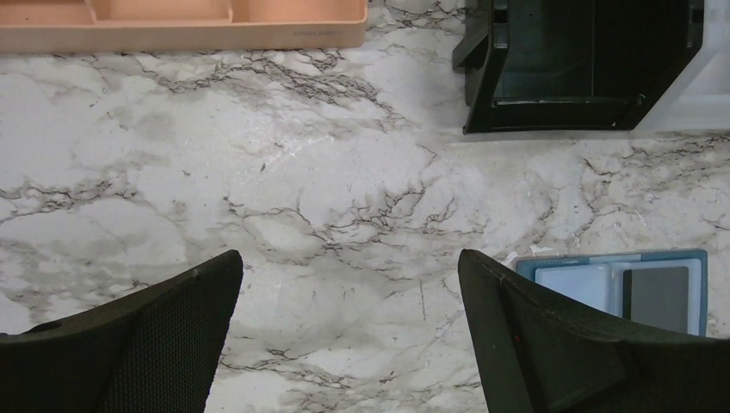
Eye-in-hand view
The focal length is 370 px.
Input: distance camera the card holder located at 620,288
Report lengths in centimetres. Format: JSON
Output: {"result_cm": 28.9}
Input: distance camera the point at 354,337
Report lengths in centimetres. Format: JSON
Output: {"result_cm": 28.8}
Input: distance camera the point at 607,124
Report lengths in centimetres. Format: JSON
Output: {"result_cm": 25.4}
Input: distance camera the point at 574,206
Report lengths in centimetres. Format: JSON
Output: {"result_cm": 29.0}
